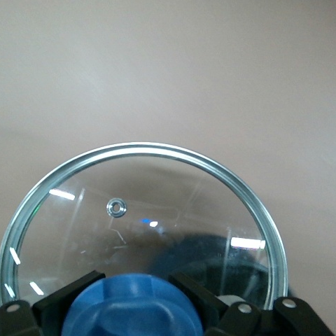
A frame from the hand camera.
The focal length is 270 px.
**Question:** distance from camera to the spot at pixel (166, 71)?
**Answer:** Roughly 0.302m

**Question:** What is the depth value of the lid near (139, 203)?
**Answer:** Roughly 0.276m

**Question:** From this vantage point, how far off is the spot at pixel (24, 46)?
**Answer:** Roughly 0.282m

**Question:** What's the depth to the pot near (210, 263)?
**Answer:** Roughly 0.267m

